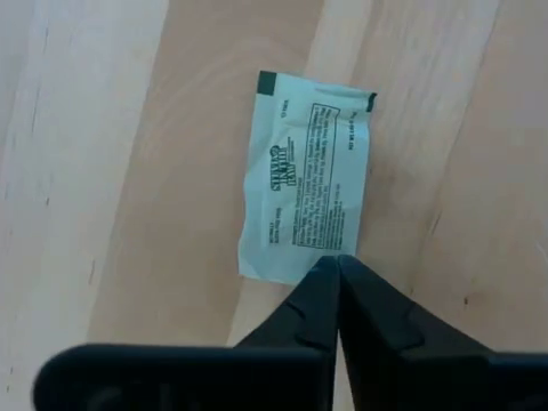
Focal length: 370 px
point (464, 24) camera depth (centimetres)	8.0
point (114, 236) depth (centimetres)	10.6
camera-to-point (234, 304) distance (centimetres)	9.7
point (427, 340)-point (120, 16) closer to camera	point (427, 340)
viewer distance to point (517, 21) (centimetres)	7.9
